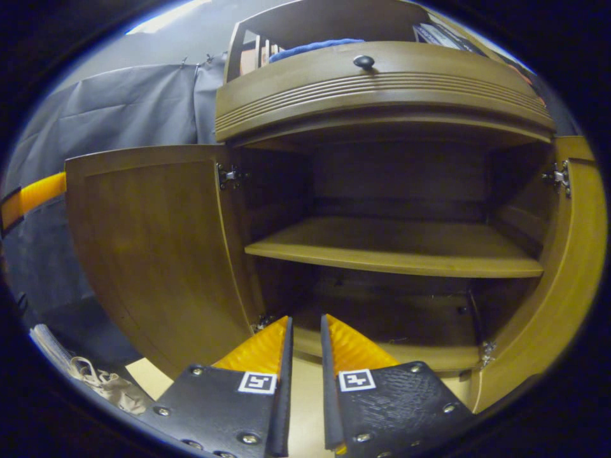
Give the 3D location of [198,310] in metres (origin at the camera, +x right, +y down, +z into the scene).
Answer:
(-0.175, 0.152, 0.277)

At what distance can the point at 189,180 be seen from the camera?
9.86 inches

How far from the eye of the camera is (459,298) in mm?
486

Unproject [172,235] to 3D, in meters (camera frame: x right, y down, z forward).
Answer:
(-0.182, 0.009, 0.236)

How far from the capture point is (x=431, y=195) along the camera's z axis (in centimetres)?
42.6

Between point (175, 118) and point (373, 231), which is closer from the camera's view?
point (373, 231)

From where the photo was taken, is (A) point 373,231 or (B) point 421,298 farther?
(B) point 421,298

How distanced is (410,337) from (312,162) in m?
0.577

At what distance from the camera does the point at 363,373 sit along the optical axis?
63 mm

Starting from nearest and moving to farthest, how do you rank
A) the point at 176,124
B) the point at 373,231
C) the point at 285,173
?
the point at 373,231 < the point at 285,173 < the point at 176,124

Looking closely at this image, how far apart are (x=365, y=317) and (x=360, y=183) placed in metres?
0.407

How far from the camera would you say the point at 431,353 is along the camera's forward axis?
307 millimetres

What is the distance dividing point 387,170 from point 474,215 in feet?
0.889

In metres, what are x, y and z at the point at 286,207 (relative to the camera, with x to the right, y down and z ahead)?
(-0.043, -0.055, 0.463)

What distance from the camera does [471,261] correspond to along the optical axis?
20.2 cm

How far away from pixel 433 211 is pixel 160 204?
0.553 metres

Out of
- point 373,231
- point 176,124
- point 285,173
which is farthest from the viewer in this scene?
point 176,124

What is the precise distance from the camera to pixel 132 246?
18.5cm

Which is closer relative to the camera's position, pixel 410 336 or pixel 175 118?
pixel 410 336

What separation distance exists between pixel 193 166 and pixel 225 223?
11.8 cm

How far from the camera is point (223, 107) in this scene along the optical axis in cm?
26.9

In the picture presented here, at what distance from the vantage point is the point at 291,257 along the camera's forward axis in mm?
299

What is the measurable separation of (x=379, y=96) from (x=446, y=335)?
56.9 cm
